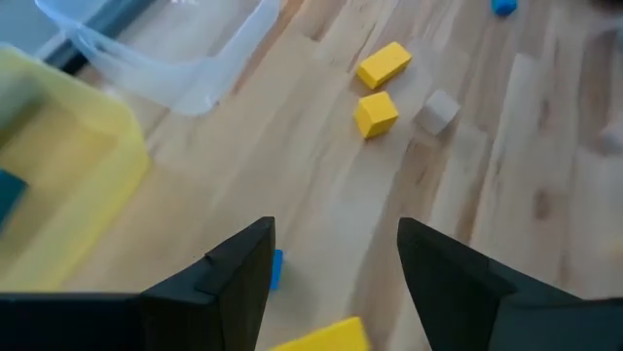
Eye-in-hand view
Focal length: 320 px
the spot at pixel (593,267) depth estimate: 30 cm
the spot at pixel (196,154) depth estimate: 29 cm
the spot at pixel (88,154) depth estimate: 27 cm
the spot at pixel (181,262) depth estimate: 25 cm
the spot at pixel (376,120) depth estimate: 30 cm
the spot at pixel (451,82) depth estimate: 37 cm
